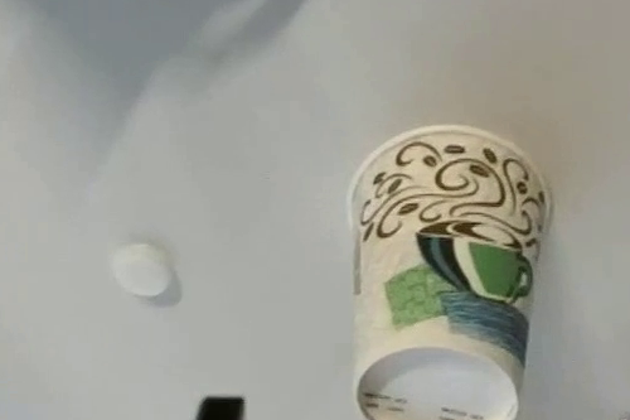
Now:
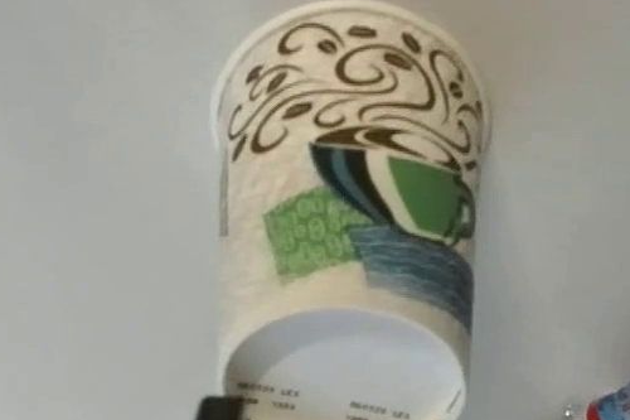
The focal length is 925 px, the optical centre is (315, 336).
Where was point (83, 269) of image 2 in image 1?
[251, 306]
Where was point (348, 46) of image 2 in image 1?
[444, 160]
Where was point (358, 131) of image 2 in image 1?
[449, 224]
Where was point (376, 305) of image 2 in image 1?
[456, 345]
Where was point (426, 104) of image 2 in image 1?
[498, 201]
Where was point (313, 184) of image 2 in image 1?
[417, 262]
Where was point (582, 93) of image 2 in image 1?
[620, 185]
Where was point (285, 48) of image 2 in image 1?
[400, 161]
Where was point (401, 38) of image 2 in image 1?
[482, 152]
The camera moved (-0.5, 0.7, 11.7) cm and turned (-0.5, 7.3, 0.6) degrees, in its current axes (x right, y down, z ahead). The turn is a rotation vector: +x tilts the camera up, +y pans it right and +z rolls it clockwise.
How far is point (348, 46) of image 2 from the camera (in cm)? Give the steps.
Match in image 1: (444, 160)
Lens distortion: small
Corrected for the turn = (444, 160) rotated by (0.5, -7.3, -0.6) degrees = (324, 153)
Disparity in y = 153 − 46 = 107 px
Pixels from centre = 153 − 336 = -183 px
Depth = (focal length × move down − pixels from centre × move ahead) ÷ disparity = (925 × 0.7 − (-183) × 11.7) ÷ 107 = (647.5 − (-2141.1)) ÷ 107 = 2788.6 ÷ 107 = 26.1 cm
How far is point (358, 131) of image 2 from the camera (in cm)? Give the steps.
Match in image 1: (449, 224)
Lens distortion: small
Corrected for the turn = (449, 224) rotated by (0.5, -7.3, -0.6) degrees = (329, 216)
Disparity in y = 216 − 131 = 85 px
Pixels from centre = 216 − 336 = -120 px
Depth = (focal length × move down − pixels from centre × move ahead) ÷ disparity = (925 × 0.7 − (-120) × 11.7) ÷ 85 = (647.5 − (-1404)) ÷ 85 = 2051.5 ÷ 85 = 24.1 cm
